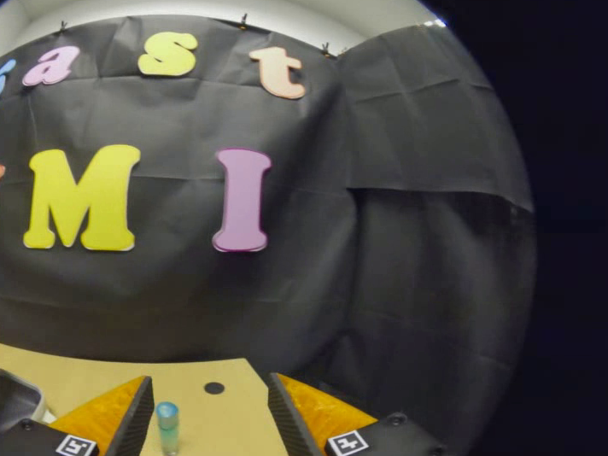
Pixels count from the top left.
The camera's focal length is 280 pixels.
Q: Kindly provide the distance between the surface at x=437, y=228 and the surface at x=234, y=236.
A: about 62.8 centimetres
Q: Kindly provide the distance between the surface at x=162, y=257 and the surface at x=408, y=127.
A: about 92.9 centimetres
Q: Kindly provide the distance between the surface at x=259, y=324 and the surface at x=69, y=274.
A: about 59.9 centimetres
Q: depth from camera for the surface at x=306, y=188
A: about 93.8 centimetres
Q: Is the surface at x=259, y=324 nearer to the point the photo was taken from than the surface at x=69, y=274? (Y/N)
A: N
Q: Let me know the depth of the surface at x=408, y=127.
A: about 88.7 centimetres
